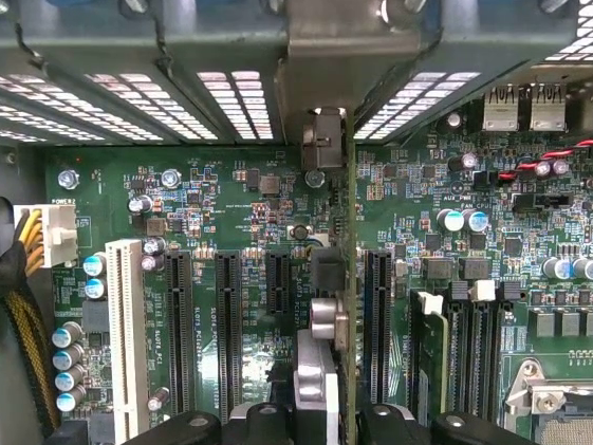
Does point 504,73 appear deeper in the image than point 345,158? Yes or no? no
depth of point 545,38 about 0.063 m
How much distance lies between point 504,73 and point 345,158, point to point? about 0.040 m
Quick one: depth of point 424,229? about 0.174 m
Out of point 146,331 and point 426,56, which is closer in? point 426,56
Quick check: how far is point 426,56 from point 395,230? about 0.111 m
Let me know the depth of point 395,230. about 0.174 m
